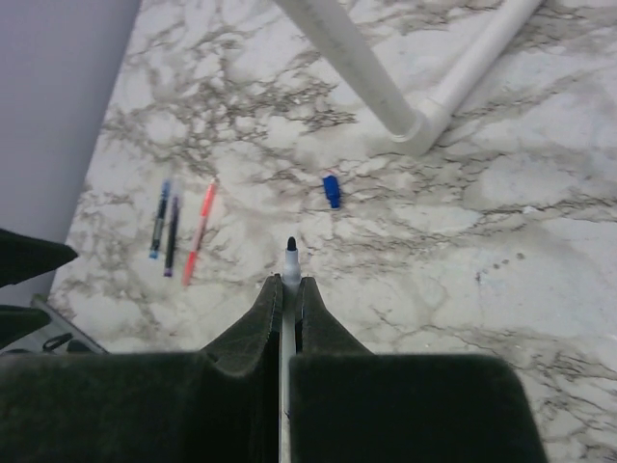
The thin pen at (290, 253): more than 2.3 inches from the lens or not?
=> Yes.
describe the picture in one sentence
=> A black gripper is over a white and grey marble-patterned surface with a few slim pens on the left, a small blue object in the middle and white tubing at the top.
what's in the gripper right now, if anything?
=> A slim white pen-like object with a black tip is between the fingers.
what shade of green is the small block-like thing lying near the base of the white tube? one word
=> Blue
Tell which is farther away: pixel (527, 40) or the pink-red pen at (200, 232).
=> The pink-red pen at (200, 232).
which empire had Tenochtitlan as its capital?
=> The Aztec Empire
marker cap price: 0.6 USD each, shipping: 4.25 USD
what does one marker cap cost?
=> 0.6 USD
